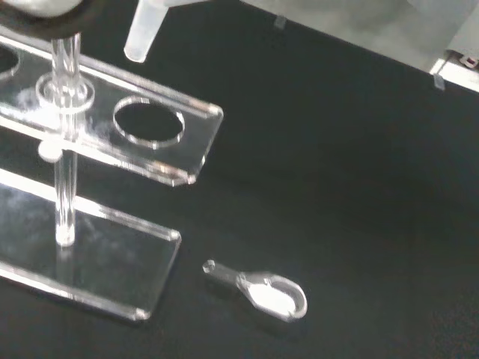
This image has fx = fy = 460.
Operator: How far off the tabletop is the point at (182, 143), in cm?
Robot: 18.5 cm
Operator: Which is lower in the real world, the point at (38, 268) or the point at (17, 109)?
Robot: The point at (38, 268)
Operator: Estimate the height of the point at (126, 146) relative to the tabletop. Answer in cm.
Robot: 18.0 cm
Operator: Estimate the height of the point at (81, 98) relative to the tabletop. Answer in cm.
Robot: 18.6 cm
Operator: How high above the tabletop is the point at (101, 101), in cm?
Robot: 18.5 cm
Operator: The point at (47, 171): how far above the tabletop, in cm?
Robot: 0.0 cm
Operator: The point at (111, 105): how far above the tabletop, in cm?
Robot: 18.5 cm
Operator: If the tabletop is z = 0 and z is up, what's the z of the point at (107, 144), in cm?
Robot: 17.9 cm
